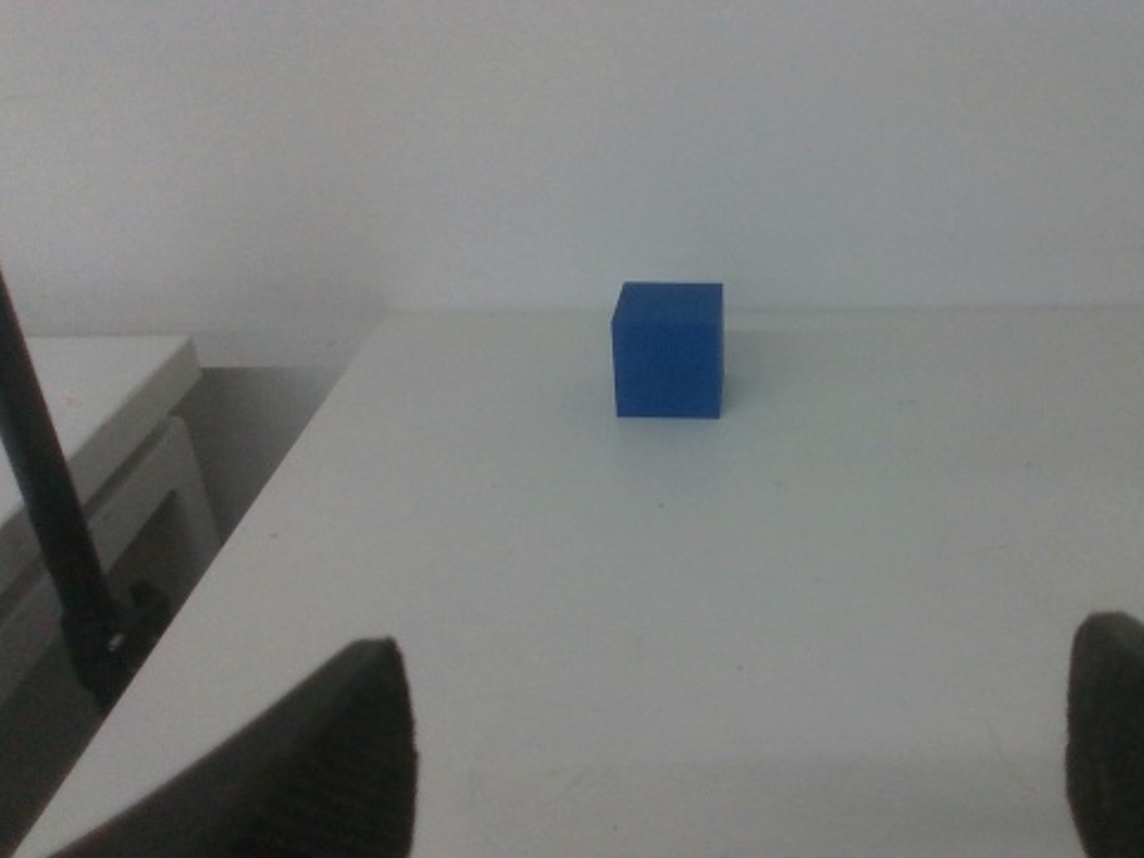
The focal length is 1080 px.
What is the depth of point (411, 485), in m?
0.487
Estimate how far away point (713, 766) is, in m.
0.336
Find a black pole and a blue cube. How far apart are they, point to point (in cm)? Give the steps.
Black pole: at (98, 630), depth ≈ 45.9 cm
Blue cube: at (670, 313), depth ≈ 51.5 cm
Difference in the image plane ≈ 27.8 cm
Depth difference = 51.5 − 45.9 = 5.6 cm
Straight-line distance = √(difference in the image plane² + depth difference²) = √(27.8² + 5.6²) = 28.4 cm
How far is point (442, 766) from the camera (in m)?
0.338
